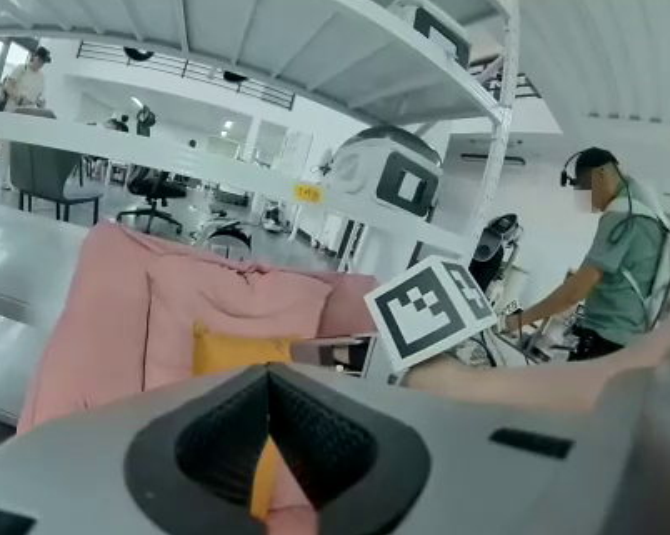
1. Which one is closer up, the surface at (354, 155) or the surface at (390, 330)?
surface at (390, 330)
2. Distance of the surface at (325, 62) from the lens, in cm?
64.2
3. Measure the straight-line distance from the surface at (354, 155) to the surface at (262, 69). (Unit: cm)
51.3
